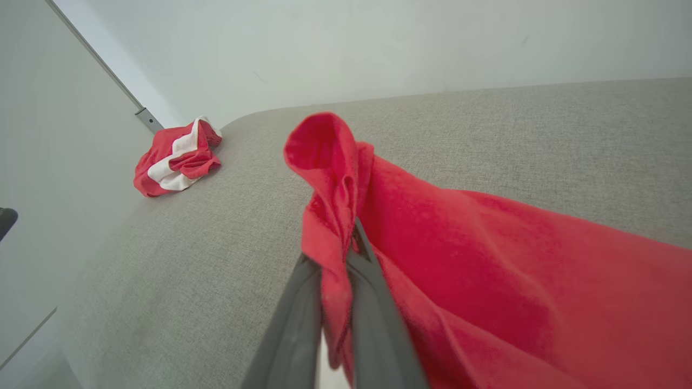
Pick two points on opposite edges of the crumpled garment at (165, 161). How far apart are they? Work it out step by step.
Physical size ≈ 14.8 cm
Opposite edges: (134, 172), (219, 144)
Apparent size = √((219 - 134)² + (172 - 144)²) = 89 px
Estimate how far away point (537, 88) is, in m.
0.275
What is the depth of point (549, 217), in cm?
15.7
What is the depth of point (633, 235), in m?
0.139
